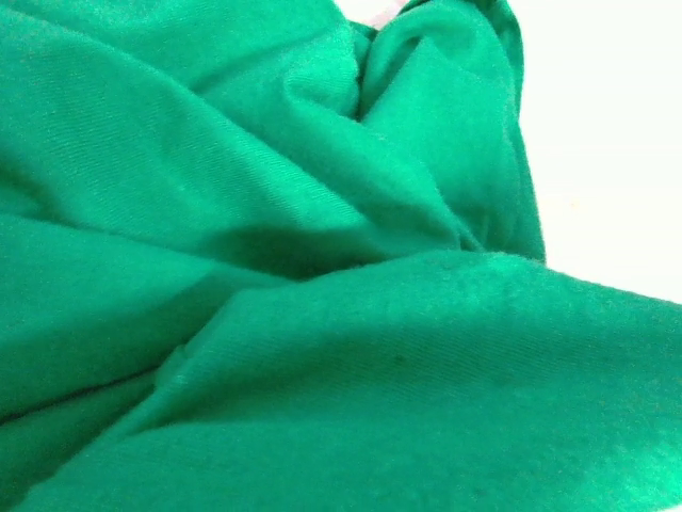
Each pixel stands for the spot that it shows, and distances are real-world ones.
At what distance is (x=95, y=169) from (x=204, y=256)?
0.029m

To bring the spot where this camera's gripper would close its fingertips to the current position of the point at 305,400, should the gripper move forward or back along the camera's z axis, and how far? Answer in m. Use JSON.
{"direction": "back", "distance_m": 0.022}

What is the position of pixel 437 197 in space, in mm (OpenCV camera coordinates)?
(28, -17, 115)

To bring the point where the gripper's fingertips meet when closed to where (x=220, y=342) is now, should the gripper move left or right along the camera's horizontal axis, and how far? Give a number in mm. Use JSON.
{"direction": "left", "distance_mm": 21}

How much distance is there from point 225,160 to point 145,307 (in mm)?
36

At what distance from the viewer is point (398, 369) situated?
0.233 ft

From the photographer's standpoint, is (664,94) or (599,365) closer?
(599,365)

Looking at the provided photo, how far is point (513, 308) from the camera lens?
71mm

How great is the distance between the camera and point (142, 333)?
8.3cm

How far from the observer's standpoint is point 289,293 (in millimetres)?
79

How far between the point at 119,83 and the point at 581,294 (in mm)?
101

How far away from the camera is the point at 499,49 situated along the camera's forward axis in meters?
0.172

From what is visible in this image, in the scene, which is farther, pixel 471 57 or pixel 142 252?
pixel 471 57

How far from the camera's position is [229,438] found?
70mm

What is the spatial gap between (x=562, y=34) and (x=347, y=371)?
0.879ft

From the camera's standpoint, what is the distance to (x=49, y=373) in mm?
80

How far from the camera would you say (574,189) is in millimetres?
218

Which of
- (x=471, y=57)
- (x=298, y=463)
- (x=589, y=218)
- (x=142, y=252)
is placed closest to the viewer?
(x=298, y=463)

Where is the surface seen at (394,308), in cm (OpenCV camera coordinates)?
(1.1, 0.9, 7.3)

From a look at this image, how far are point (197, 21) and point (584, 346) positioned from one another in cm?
12.1

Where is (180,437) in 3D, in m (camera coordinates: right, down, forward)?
(-0.026, 0.030, 0.069)

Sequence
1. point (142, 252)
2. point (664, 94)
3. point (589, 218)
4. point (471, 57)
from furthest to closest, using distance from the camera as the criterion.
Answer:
point (664, 94) → point (589, 218) → point (471, 57) → point (142, 252)

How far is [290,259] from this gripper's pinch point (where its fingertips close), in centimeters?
3.7

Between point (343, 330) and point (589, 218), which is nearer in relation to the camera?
point (343, 330)

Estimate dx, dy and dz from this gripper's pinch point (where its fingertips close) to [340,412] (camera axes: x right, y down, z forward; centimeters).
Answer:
(0.0, -0.9, -2.5)

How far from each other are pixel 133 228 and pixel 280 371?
4.6 centimetres

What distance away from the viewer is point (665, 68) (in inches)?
11.14
